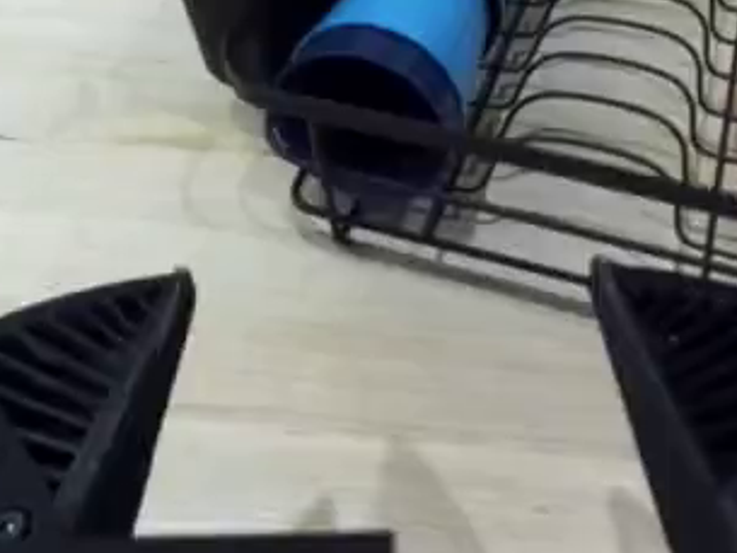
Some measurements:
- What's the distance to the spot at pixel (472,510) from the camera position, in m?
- 0.321 m
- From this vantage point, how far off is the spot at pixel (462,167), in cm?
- 41.1 cm
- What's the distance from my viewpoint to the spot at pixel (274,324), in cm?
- 36.8 cm
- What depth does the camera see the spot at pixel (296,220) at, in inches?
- 15.8 in
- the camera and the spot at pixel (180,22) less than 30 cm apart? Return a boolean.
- false
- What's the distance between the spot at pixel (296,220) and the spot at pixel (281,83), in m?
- 0.078 m
